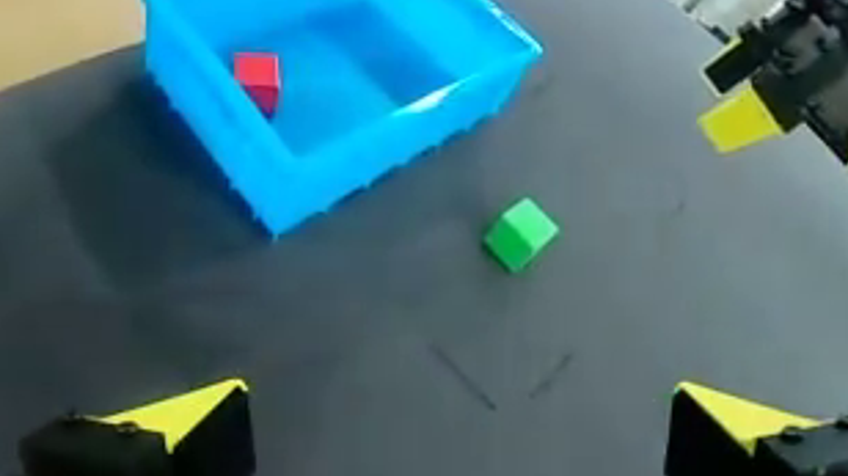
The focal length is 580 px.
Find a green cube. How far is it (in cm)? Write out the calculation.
Location: (521, 235)
Edges: (496, 259), (542, 212)
Apparent span = sqrt((542 - 496)**2 + (259 - 212)**2) = 66 px
Real span ~ 4.1 cm
Distance = focal length * real span / apparent span = 580 * 4.1 / 66 = 36.0 cm
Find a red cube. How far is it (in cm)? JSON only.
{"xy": [257, 70], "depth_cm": 33.8}
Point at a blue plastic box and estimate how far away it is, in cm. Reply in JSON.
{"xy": [397, 56], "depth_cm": 44.8}
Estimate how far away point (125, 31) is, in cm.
127.7
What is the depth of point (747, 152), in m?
0.60
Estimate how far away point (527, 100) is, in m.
0.48
